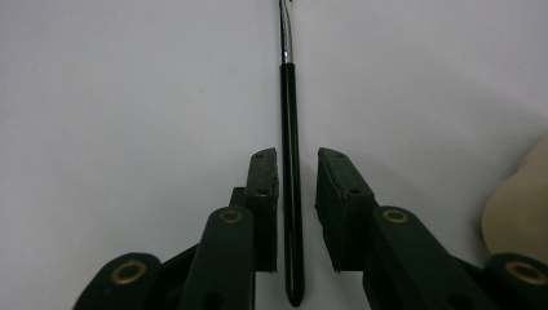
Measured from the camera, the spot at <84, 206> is 0.12 metres away.
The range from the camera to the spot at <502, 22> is 0.14 metres.
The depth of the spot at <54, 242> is 0.11 metres.
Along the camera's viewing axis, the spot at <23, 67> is 0.14 metres out.
